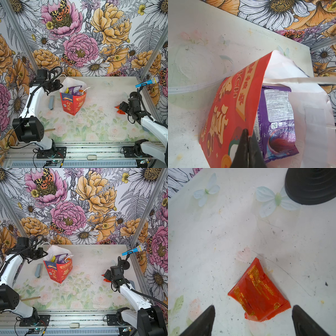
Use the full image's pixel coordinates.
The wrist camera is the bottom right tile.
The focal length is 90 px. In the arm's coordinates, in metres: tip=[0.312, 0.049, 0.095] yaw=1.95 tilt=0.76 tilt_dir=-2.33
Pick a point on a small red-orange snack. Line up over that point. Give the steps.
Small red-orange snack: pixel (258, 291)
Where the gripper would land: (267, 298)
Offset right in the picture ≈ -0.014 m
Offset up in the picture ≈ 0.010 m
Picture right, in the arm's axes = (cos(yaw), sin(yaw)) = (cos(1.95), sin(1.95)) = (-0.370, 0.929)
Picture up, in the arm's axes = (-sin(yaw), cos(yaw)) = (-0.929, -0.370)
Move = offset right · picture right + offset up · picture up = -0.014 · (-0.370, 0.929) + 0.010 · (-0.929, -0.370) = (-0.004, -0.017) m
New position = tip + move = (0.312, 0.049) + (-0.004, -0.017) = (0.308, 0.032) m
Length of the move = √((-0.004)² + (-0.017)²) = 0.017 m
Lined up before moving (within 0.02 m)? 0.017 < 0.02, so yes
